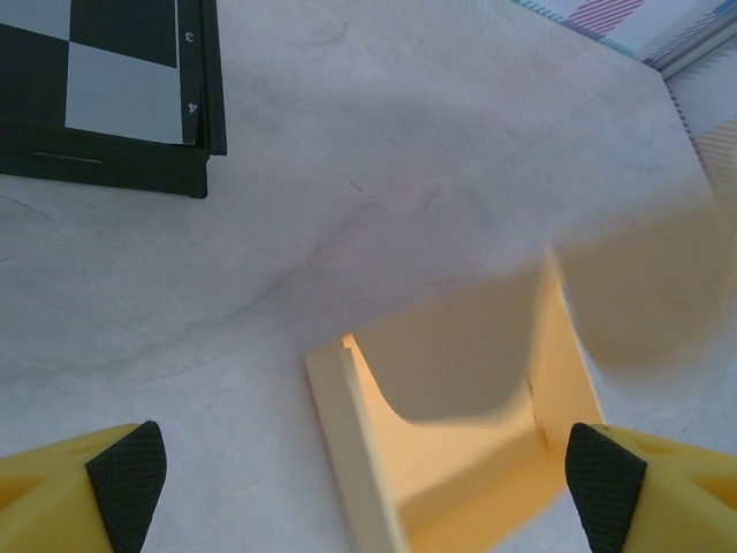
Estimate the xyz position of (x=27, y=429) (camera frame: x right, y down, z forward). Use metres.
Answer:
(-0.121, 0.054, 0.161)

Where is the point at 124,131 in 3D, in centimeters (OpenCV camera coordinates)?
(-9.2, -5.7, 17.4)

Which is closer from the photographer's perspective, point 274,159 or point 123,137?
point 123,137

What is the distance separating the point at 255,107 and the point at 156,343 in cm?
14.7

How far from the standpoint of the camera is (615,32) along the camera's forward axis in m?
0.62

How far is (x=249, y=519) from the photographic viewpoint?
18.9 cm

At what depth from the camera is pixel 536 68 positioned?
1.527 feet

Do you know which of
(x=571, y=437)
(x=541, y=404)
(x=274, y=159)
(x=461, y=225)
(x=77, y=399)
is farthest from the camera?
(x=461, y=225)

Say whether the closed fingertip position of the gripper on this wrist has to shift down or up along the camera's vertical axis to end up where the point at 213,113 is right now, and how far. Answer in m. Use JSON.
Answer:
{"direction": "up", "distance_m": 0.107}

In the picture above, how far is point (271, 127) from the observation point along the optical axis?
26.3cm

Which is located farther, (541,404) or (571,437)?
(541,404)

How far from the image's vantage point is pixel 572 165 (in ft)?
1.43

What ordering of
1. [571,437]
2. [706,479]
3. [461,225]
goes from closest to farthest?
[706,479], [571,437], [461,225]

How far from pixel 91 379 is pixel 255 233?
0.10m

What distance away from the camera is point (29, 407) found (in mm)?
164

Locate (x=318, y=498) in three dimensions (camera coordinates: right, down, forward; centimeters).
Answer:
(-2.0, 10.1, 20.6)

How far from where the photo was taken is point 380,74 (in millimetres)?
331

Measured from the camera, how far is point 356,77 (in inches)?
12.45

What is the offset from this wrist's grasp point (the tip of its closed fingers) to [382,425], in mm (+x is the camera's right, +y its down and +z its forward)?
(10, 40, 139)

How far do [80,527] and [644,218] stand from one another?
545 mm

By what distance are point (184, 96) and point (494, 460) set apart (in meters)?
0.25

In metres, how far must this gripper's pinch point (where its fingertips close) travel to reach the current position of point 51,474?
0.05

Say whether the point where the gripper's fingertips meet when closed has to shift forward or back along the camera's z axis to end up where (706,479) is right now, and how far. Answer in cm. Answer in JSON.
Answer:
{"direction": "back", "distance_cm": 2.5}

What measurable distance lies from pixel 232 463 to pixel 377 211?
0.543 ft

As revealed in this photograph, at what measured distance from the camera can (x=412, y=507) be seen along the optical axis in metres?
0.23

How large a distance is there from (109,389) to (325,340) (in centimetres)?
10.0

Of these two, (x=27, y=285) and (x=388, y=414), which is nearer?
(x=27, y=285)
